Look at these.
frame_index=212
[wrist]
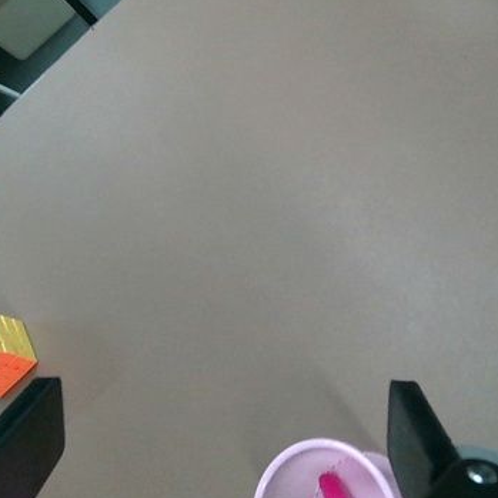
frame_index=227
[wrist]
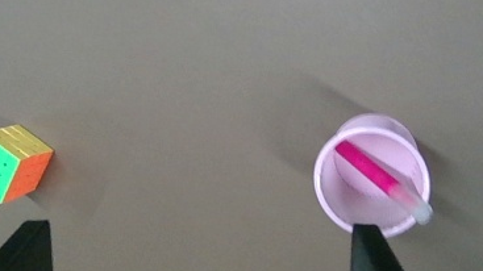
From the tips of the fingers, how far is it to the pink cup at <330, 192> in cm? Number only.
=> 30.7
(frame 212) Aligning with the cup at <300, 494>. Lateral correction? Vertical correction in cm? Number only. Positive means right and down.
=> [3.7, 15.9]
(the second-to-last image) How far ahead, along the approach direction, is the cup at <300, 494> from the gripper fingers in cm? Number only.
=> 20.5
